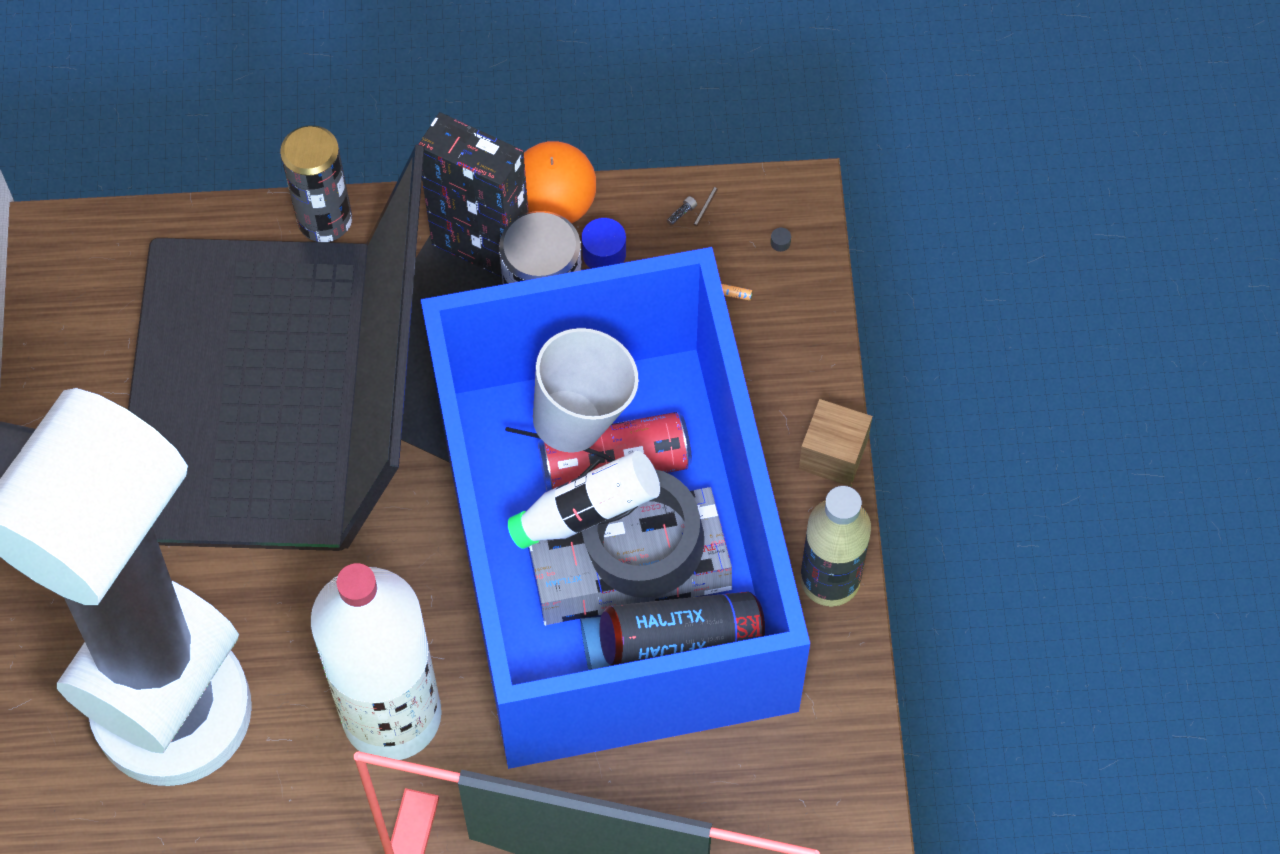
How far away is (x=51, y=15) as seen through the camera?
11.588 ft

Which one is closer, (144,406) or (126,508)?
(126,508)

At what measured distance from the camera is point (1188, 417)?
327.2 cm

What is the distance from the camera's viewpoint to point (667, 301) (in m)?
2.34

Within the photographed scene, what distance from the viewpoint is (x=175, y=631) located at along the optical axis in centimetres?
206.5

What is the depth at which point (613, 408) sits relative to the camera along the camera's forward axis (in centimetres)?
228.0

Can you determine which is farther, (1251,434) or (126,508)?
(1251,434)

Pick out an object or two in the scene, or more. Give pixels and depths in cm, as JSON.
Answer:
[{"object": "laptop", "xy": [279, 379], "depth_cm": 241.4}, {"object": "cup", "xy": [581, 388], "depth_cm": 231.2}]

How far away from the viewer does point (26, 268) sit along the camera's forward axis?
2.48 m

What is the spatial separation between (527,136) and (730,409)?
4.156ft

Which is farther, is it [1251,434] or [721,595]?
[1251,434]

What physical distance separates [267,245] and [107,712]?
536mm

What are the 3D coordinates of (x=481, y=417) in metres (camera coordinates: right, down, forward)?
(-0.147, -0.009, 2.406)

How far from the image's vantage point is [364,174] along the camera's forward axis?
342.5 centimetres

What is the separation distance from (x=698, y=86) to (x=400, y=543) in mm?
1292

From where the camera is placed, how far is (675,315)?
2.37 m

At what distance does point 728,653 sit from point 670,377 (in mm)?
377

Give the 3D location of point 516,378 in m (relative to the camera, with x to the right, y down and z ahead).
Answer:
(-0.115, -0.045, 2.414)
